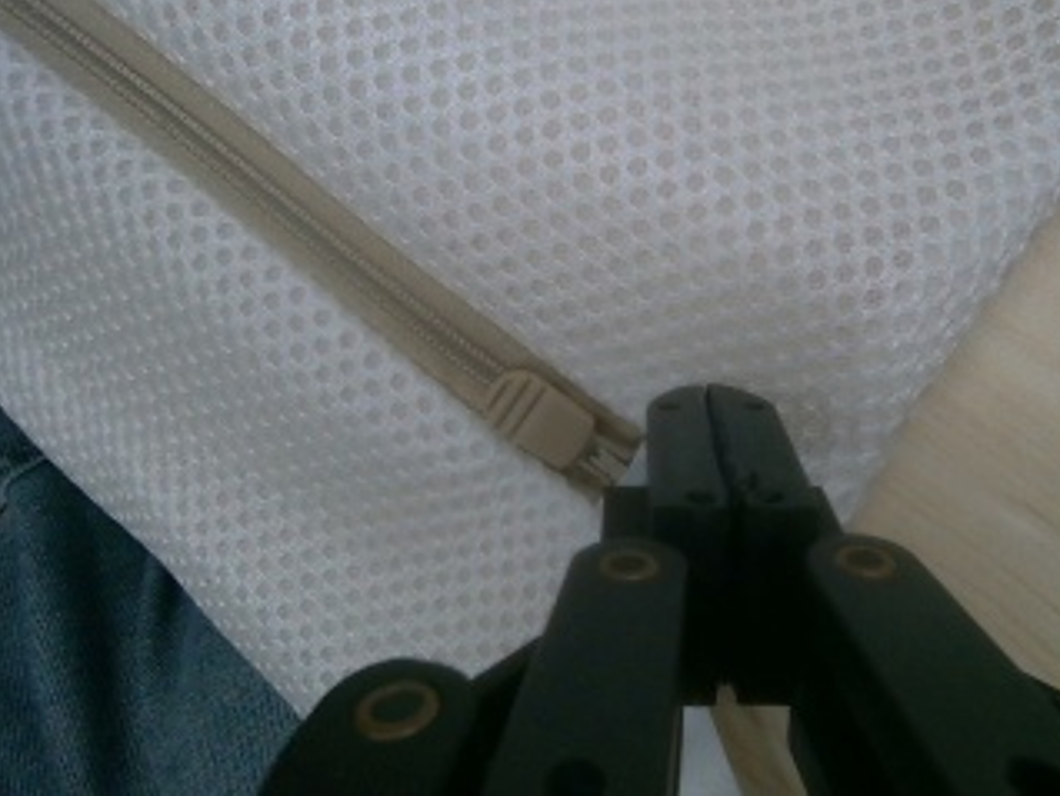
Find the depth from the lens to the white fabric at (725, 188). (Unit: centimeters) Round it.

10 centimeters

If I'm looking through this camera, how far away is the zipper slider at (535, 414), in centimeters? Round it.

10 centimeters

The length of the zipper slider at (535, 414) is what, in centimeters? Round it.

2 centimeters

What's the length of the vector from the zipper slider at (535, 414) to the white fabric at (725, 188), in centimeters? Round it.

4 centimeters

